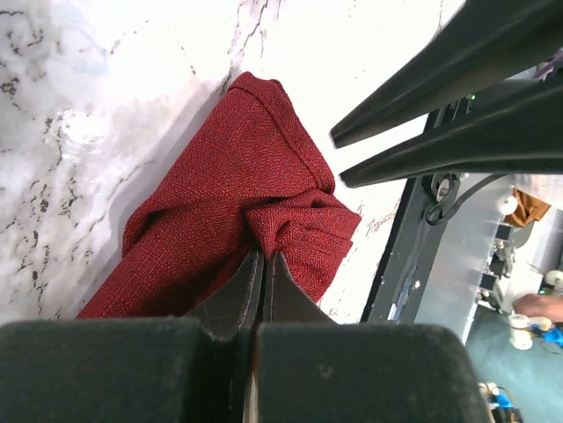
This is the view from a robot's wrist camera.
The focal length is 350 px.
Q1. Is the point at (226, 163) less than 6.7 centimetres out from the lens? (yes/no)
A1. no

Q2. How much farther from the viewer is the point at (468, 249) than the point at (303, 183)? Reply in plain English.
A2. The point at (468, 249) sits 40 centimetres further back.

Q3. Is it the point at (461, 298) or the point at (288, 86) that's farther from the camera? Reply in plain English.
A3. That's the point at (461, 298).

